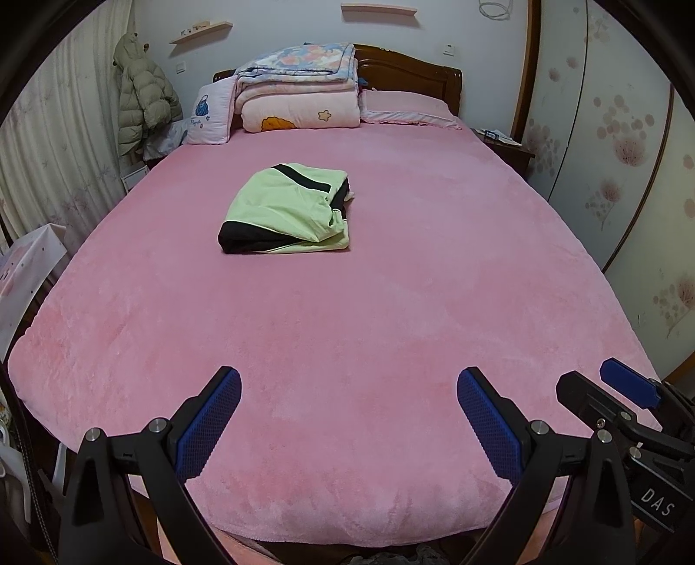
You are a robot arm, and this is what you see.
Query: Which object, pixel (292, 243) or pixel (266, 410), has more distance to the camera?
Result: pixel (292, 243)
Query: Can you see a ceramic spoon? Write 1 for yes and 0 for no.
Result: 0
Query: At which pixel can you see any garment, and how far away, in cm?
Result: (285, 209), 54.3 cm
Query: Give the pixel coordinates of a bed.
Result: (391, 304)
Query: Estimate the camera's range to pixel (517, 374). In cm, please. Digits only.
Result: 34.0
